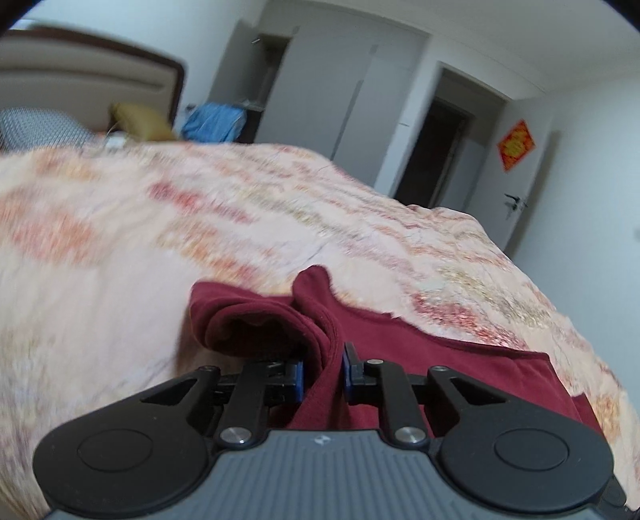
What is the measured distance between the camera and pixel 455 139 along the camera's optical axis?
3856mm

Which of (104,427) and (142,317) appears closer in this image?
(104,427)

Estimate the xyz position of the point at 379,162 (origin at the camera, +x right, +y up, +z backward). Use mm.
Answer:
(548, 1129, -2751)

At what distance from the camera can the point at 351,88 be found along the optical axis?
97.42 inches

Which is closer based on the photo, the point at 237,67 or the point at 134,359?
the point at 134,359

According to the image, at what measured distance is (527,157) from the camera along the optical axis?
6.308ft

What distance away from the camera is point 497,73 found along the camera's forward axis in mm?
2135

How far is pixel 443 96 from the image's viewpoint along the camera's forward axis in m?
3.321

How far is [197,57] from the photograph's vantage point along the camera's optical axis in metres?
1.843

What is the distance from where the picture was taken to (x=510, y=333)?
453 mm

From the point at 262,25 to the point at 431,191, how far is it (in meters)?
3.378

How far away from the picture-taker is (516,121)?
2096 mm

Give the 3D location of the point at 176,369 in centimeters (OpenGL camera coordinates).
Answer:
(-10.3, -6.5, -18.4)

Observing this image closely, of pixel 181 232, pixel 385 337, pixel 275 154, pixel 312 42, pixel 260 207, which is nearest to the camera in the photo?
pixel 385 337

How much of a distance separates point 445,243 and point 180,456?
3.143 feet

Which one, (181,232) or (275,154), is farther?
(275,154)

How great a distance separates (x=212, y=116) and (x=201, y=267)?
254.4 centimetres

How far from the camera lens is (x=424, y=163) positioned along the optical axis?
4137 mm

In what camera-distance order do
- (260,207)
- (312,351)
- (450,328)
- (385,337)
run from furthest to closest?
1. (260,207)
2. (450,328)
3. (385,337)
4. (312,351)

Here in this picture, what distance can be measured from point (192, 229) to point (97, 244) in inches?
5.51

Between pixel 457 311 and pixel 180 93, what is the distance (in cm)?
221.4

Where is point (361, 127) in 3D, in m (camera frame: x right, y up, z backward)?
(0.365, 1.454, -2.625)

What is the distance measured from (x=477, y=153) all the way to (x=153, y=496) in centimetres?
455.4
